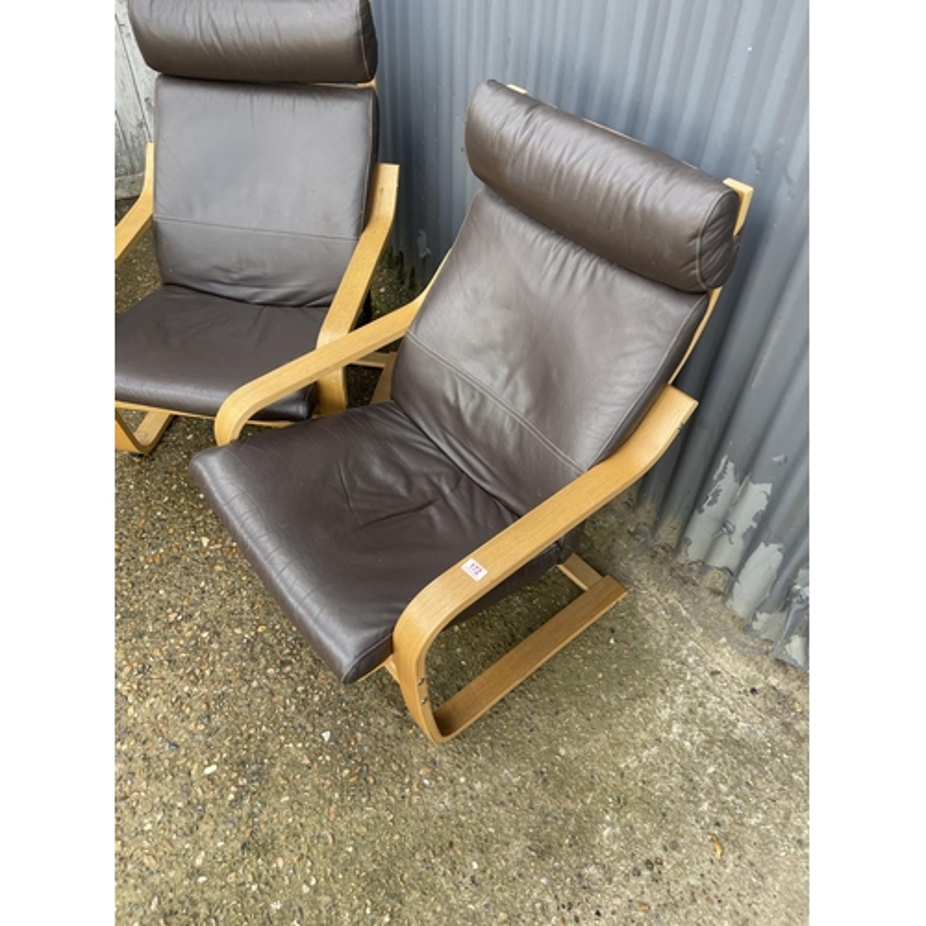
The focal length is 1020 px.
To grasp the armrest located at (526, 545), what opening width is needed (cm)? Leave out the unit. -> 6
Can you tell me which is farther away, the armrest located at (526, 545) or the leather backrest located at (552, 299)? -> leather backrest
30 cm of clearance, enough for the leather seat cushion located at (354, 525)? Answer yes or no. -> no
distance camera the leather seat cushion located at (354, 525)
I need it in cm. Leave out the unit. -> 185
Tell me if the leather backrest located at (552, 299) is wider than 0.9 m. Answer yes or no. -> no
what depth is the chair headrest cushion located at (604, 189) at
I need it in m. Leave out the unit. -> 1.69
